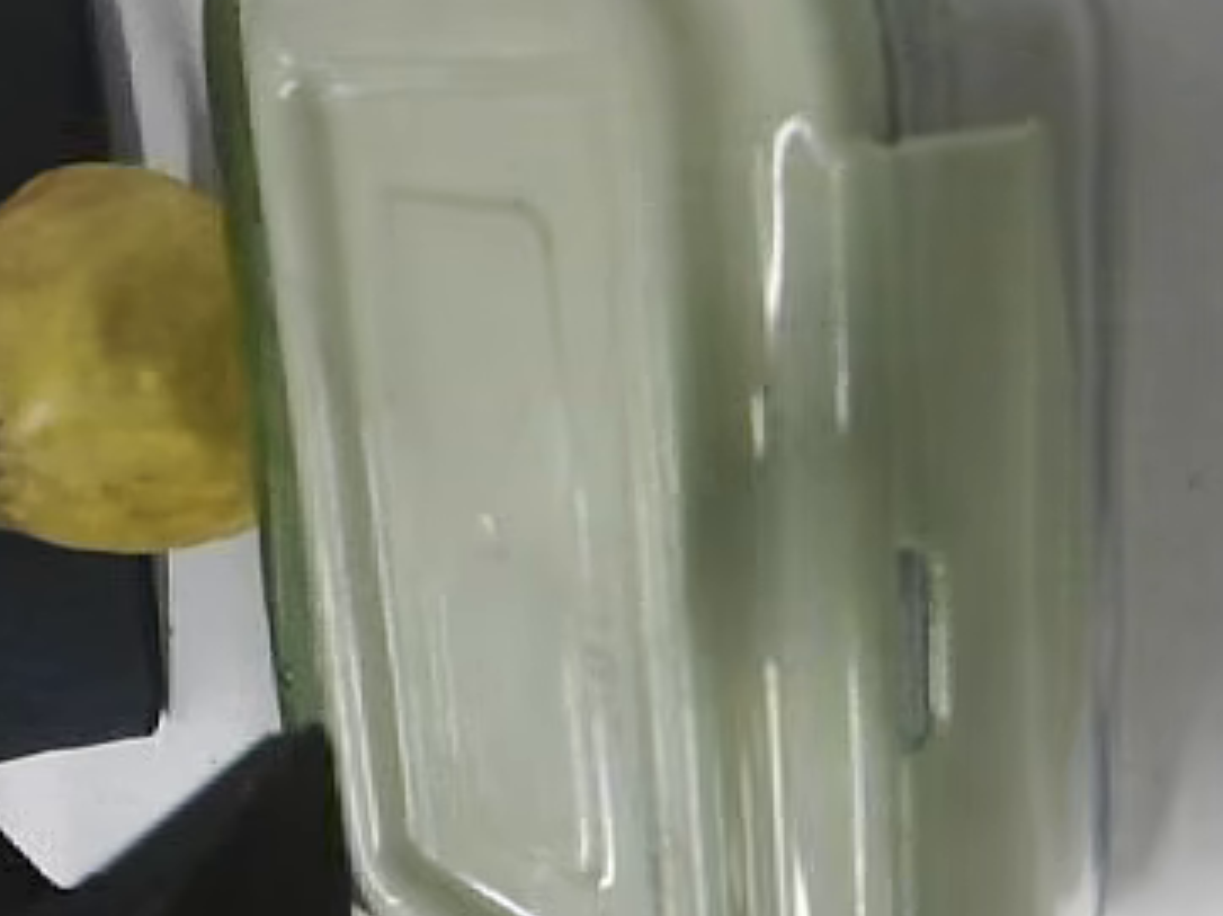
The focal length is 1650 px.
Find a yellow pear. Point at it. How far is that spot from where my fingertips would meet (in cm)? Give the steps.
Where the fingertips would meet: at (802, 832), depth ≈ 12.1 cm
Yellow pear: at (55, 397), depth ≈ 28.4 cm
Forward = object depth − fingertip depth = 28.4 − 12.1 = 16.3 cm
Right of the fingertips ≈ -12.9 cm
Down from the fingertips ≈ -4.0 cm
Straight-line distance = √(forward² + right² + down²) = √(16.3² + (-12.9)² + (-4.0)²) = 21.2 cm
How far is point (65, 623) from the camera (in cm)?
39.6
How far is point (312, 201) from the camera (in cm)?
17.9
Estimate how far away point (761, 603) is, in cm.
13.9
